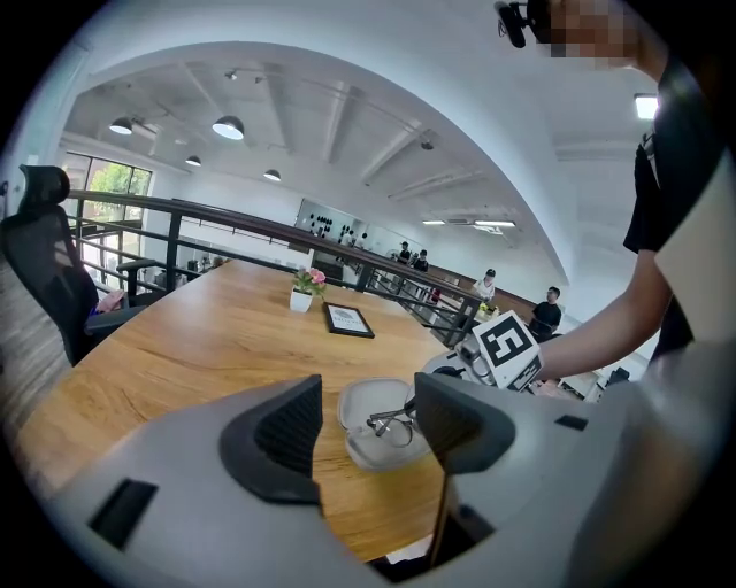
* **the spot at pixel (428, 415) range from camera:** 2.8 in
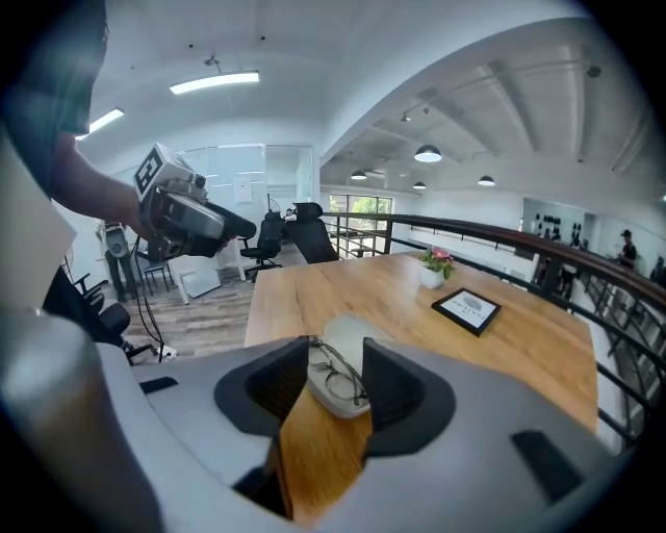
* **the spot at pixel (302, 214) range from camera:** 53.2 in
